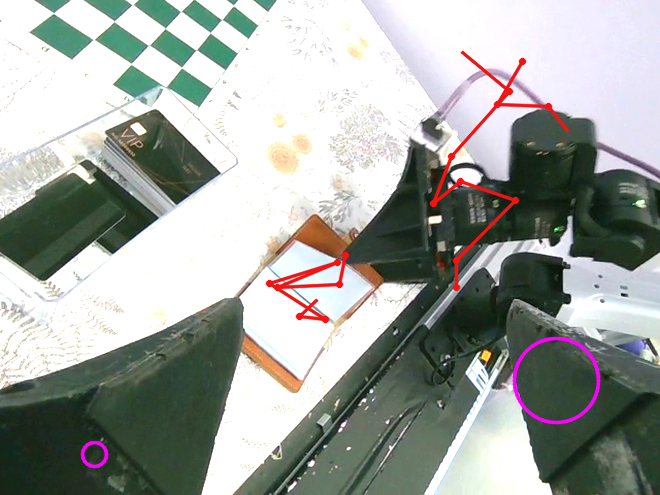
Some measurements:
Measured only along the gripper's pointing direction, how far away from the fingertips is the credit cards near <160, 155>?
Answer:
23.3 cm.
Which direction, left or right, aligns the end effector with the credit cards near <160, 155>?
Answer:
Left.
